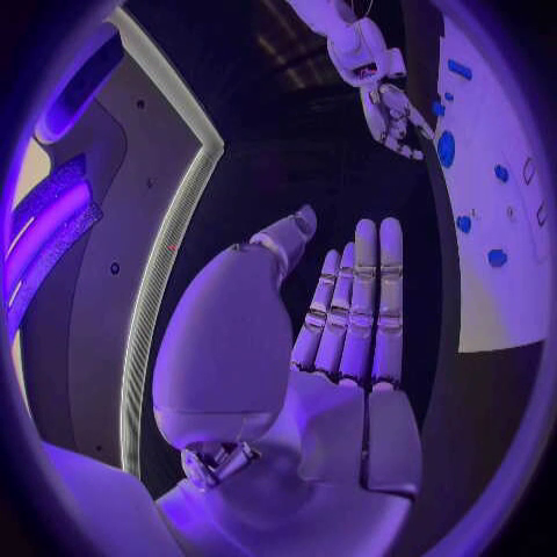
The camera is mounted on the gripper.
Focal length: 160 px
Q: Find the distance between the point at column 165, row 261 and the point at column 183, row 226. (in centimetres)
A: 29.7 centimeters
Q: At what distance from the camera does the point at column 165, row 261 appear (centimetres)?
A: 112.0 centimeters
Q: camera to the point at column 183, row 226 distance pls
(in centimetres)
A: 122.2 centimeters
